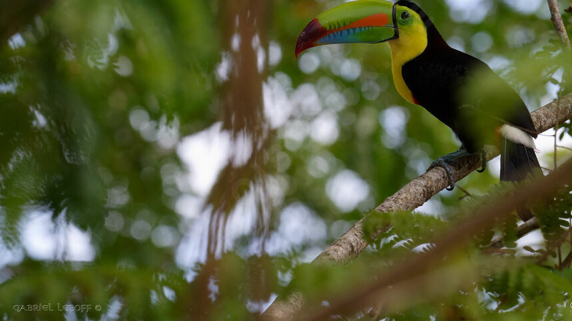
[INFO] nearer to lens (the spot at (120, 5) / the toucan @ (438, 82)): The spot at (120, 5).
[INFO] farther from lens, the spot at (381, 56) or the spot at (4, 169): The spot at (381, 56).
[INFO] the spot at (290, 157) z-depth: 1.55 m.
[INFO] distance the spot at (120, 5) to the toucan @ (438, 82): 0.65 m.
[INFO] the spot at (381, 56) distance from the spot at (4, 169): 0.70 m.
